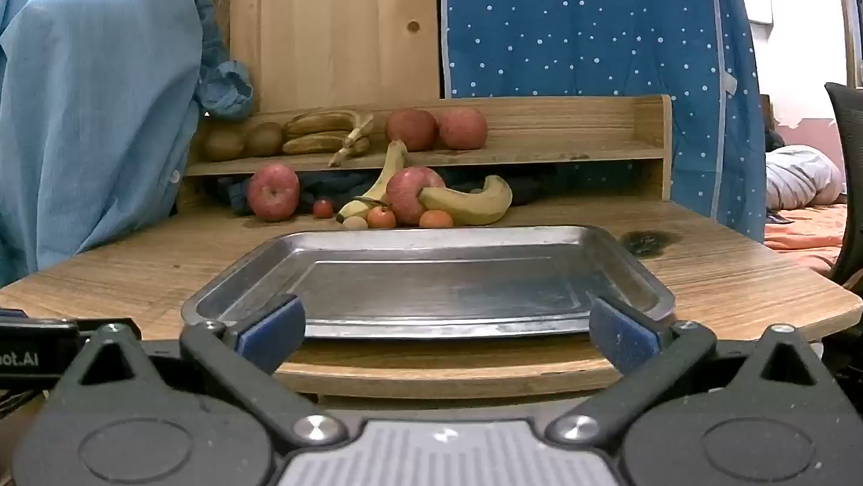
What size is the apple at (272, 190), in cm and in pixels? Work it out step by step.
Real size: about 7.0 cm
Opposite edges: (272, 163), (272, 221)
Size in pixels = 221 - 163 = 58 px
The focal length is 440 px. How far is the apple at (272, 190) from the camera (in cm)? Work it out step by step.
Distance from the camera = focal length * real size / size in pixels = 440 * 7.0 / 58 = 53.1 cm
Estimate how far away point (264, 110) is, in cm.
67.4
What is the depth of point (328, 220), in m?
0.526
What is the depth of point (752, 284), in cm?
25.5
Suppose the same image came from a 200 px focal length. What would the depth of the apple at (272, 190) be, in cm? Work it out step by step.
Distance from the camera = focal length * real size / size in pixels = 200 * 7.0 / 58 = 24.1 cm
